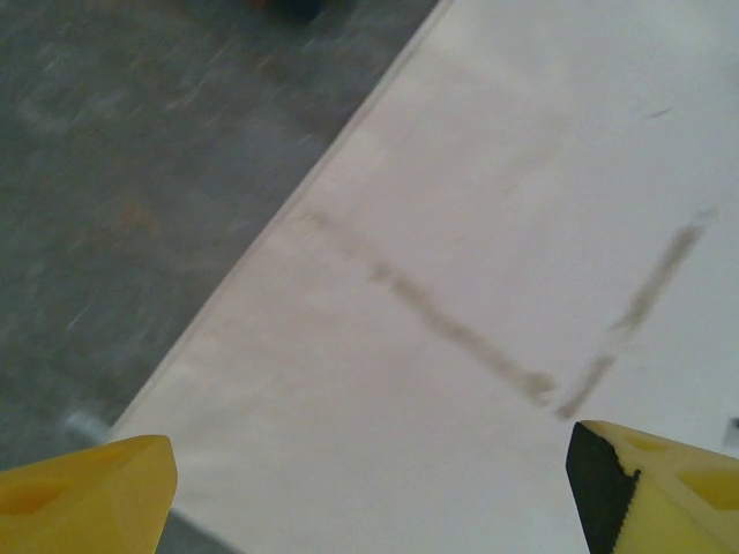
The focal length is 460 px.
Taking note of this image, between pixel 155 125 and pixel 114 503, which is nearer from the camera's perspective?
pixel 114 503

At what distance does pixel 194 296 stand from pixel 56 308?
0.06 m

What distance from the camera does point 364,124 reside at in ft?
0.73

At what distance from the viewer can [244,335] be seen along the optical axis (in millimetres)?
217

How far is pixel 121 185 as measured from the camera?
207mm

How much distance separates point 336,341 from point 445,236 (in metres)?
0.08

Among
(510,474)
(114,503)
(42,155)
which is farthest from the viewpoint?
(510,474)

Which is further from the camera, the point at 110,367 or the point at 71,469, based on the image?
the point at 110,367

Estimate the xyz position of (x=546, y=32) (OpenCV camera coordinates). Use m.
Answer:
(0.095, -0.128, 0.234)

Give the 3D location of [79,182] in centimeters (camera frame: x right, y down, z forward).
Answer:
(-12.9, -4.3, 20.4)

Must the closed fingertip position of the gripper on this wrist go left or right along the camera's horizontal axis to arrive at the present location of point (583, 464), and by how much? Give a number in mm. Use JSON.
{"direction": "right", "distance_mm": 41}

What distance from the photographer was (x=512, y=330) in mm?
237

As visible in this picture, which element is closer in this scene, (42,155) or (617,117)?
(42,155)

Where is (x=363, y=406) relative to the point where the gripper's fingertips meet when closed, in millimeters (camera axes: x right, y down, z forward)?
(-2, 30, 133)

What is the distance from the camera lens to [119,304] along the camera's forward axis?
0.683 feet

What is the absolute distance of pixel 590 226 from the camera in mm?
242

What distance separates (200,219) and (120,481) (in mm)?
154

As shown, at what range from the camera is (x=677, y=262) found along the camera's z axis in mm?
250

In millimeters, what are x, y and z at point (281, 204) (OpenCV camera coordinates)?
(-40, -35, 218)

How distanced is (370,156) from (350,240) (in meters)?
0.04

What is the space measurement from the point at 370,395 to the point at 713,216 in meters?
0.22

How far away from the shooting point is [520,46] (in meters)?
0.23

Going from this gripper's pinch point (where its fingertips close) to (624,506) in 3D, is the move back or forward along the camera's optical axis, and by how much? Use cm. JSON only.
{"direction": "back", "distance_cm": 1.9}

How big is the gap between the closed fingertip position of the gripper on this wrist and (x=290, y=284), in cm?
13.5

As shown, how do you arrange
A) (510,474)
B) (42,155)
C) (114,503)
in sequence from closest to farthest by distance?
1. (114,503)
2. (42,155)
3. (510,474)

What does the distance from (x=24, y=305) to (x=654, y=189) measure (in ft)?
1.05

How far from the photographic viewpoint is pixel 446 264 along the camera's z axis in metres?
0.23
